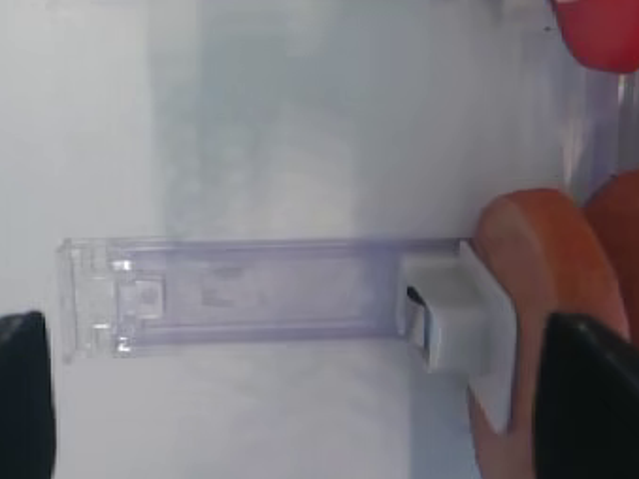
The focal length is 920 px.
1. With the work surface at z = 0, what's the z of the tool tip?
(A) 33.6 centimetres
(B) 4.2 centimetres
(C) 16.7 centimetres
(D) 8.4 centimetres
C
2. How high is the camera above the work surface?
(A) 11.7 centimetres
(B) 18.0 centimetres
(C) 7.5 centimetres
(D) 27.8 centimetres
D
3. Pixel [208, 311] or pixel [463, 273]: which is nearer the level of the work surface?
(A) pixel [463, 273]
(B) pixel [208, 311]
B
